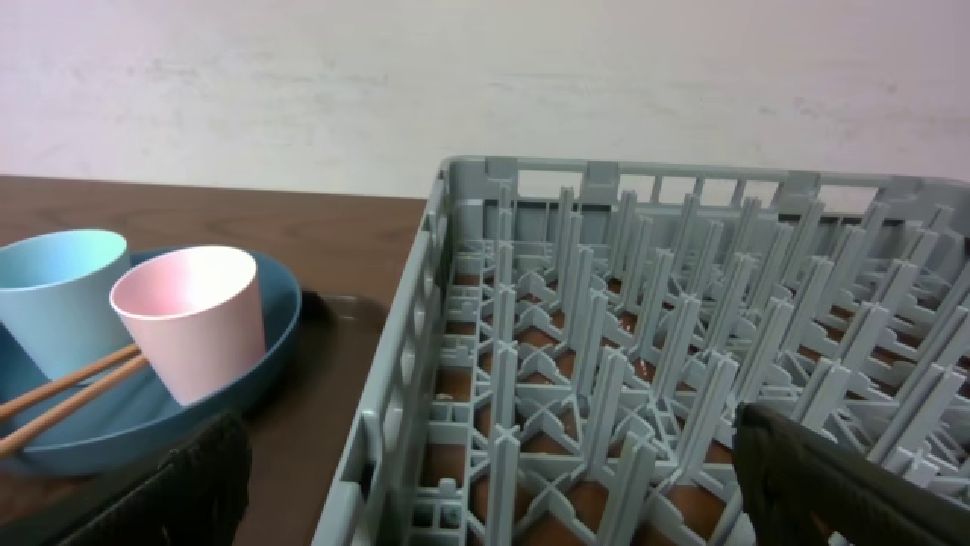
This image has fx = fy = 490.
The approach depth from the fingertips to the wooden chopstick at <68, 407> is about 13 centimetres.
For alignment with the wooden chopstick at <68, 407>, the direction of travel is left.
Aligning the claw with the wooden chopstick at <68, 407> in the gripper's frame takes 21 centimetres left and 10 centimetres down.
